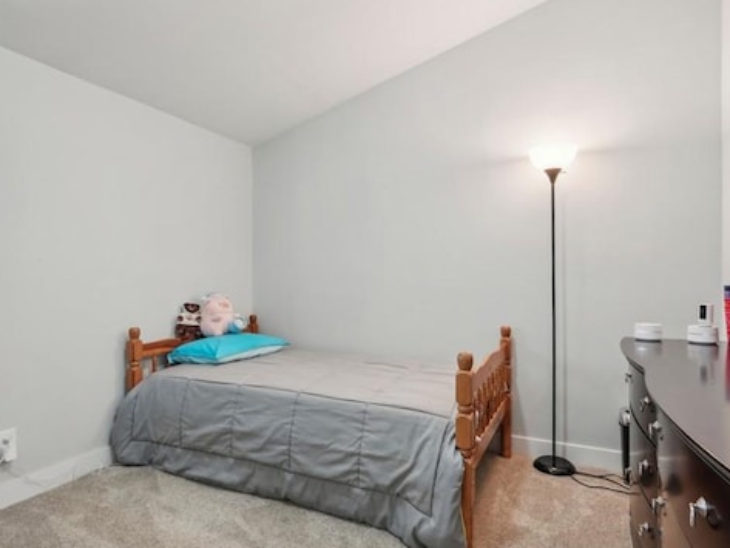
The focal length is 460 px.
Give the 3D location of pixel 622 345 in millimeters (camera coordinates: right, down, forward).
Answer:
(1058, 291, 1864)

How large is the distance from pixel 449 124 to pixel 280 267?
1562 millimetres

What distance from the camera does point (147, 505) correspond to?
2084mm

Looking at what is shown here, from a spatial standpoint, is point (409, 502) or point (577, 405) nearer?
point (409, 502)

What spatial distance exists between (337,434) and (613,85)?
2.33m

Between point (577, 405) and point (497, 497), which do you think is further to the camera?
point (577, 405)

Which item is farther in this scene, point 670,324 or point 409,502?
point 670,324

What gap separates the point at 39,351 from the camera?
7.19 feet

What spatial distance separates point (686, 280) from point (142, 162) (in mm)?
3038

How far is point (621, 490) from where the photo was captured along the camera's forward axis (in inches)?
88.4

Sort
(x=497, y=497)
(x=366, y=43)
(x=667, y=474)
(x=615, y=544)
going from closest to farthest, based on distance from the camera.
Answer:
1. (x=667, y=474)
2. (x=615, y=544)
3. (x=497, y=497)
4. (x=366, y=43)

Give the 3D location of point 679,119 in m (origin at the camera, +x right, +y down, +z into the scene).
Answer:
(1.63, -0.80, 2.35)

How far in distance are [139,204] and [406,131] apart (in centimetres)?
169

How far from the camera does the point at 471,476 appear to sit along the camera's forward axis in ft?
5.72

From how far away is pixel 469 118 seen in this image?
2.81m

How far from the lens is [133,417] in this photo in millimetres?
2495

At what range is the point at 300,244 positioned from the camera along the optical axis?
3327 mm

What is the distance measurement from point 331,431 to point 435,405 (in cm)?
48

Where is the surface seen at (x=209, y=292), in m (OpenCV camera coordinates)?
(-1.06, 0.13, 3.14)

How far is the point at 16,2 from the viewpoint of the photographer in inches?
70.4

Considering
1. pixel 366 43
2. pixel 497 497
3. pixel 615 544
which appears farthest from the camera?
pixel 366 43

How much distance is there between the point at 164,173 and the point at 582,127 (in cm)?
247

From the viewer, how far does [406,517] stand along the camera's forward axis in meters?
1.80
